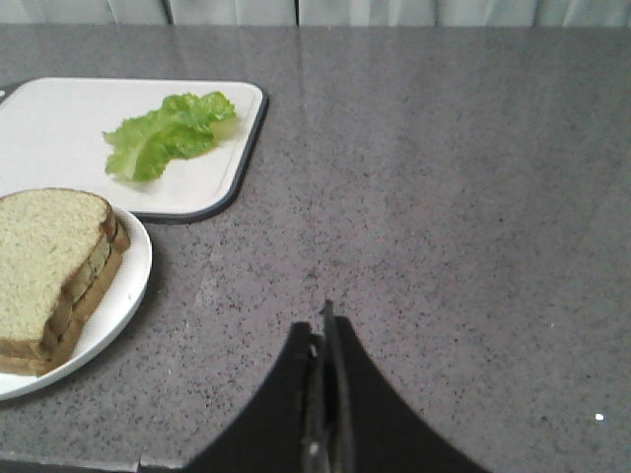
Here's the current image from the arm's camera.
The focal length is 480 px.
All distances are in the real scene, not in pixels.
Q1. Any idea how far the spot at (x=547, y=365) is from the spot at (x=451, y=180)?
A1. 0.189 metres.

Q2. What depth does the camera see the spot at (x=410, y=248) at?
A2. 0.389 metres.

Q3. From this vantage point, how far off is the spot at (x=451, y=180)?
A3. 0.449 metres.

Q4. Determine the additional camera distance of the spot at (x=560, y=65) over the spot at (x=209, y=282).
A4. 0.231 metres.

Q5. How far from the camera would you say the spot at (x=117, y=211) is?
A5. 0.405 metres.

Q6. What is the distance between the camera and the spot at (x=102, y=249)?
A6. 0.356 metres.

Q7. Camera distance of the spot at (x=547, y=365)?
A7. 0.313 metres.

